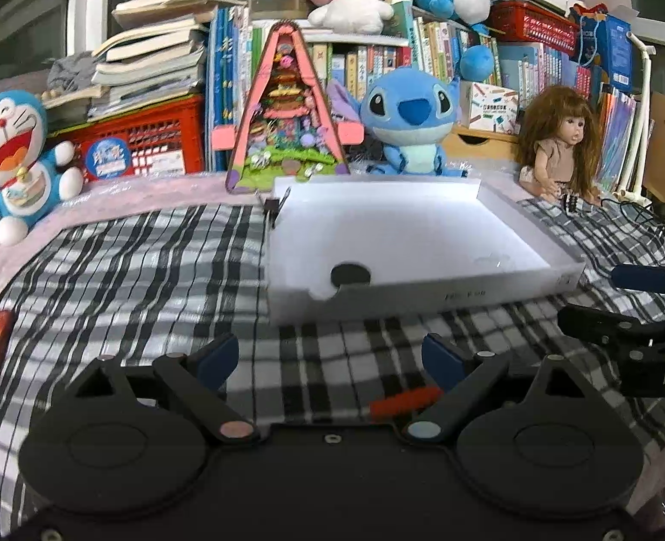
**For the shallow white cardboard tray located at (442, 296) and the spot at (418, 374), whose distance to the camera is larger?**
shallow white cardboard tray located at (442, 296)

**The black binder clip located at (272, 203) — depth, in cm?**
31.6

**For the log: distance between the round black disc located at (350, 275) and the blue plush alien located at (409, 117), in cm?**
27.2

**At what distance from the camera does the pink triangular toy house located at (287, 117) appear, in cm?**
41.2

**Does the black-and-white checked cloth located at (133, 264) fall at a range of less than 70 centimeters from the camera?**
Yes

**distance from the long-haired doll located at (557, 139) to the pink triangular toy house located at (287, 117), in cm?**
49.7

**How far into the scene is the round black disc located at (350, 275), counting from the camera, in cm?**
26.7

